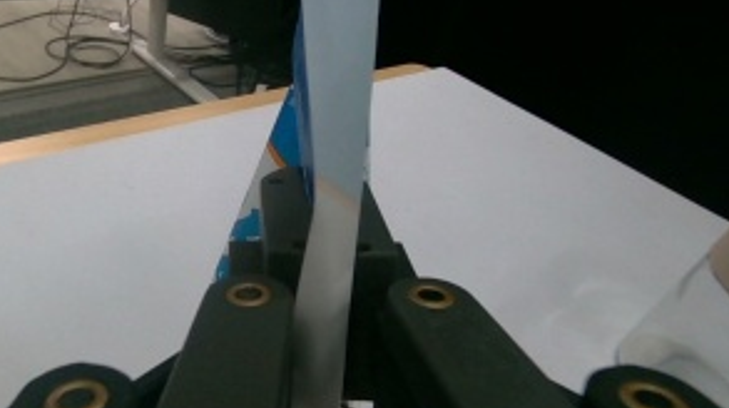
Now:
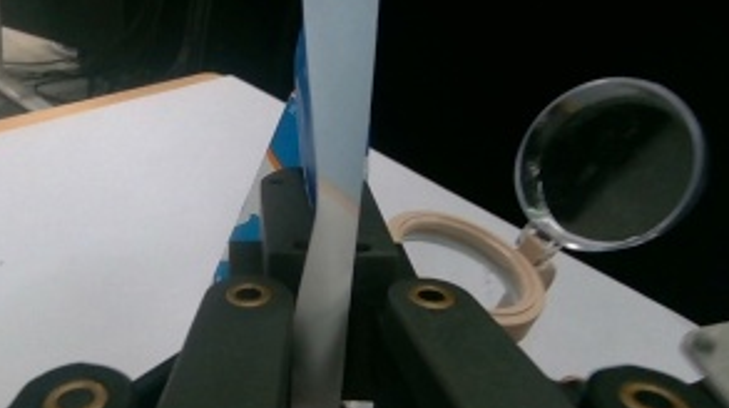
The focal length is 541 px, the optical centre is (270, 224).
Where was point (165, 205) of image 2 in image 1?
[416, 188]
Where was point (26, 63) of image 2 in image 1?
[182, 47]
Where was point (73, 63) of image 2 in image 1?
[224, 49]
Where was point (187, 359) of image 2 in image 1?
on the gripper
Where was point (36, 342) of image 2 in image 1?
hidden
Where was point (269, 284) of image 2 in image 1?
on the gripper
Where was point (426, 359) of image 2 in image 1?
on the gripper
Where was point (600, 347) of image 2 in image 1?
out of view
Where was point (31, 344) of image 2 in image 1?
hidden
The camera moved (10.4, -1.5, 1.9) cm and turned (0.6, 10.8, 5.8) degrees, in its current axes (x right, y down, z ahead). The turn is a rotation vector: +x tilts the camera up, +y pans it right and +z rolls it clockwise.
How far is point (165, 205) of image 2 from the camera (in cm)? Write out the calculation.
Same point in image 1: (416, 188)
Lens distortion: small
Corrected for the turn = (416, 188) rotated by (-0.6, -10.8, -5.8) degrees = (307, 186)
Disparity in x = 307 - 165 = 142 px
Pixels from centre = 307 - 270 = 37 px
Depth = (focal length × move right - pixels from centre × move ahead) / disparity = (541 × 10.4 - 37 × 1.9) / 142 = (5626.4 - 70.3) / 142 = 5556.1 / 142 = 39.1 cm
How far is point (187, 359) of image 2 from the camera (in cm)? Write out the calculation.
Same point in image 1: it moves with the camera, so can't triangulate
Depth by eye ≈ 6.4 cm
